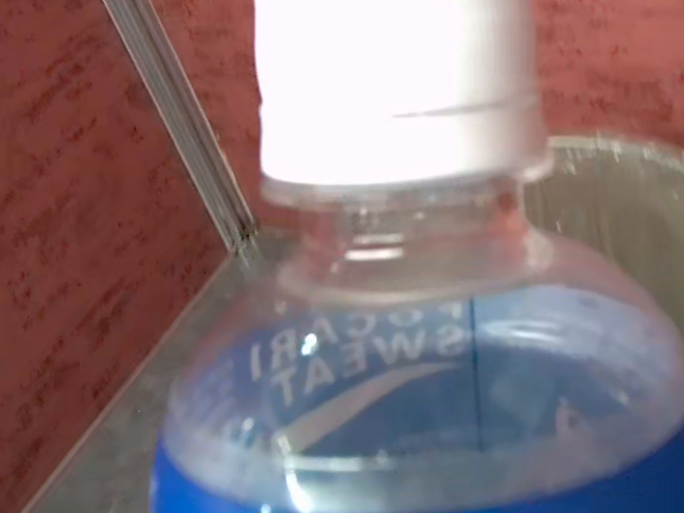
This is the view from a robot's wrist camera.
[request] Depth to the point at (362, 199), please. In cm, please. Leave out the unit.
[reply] 7.2
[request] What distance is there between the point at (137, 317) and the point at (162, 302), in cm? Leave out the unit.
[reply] 3.9
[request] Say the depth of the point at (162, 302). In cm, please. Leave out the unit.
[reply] 95.5
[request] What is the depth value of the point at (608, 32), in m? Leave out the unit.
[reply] 0.556
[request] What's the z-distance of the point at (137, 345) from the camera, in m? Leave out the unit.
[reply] 0.934
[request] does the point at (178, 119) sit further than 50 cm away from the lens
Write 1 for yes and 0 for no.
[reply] 1
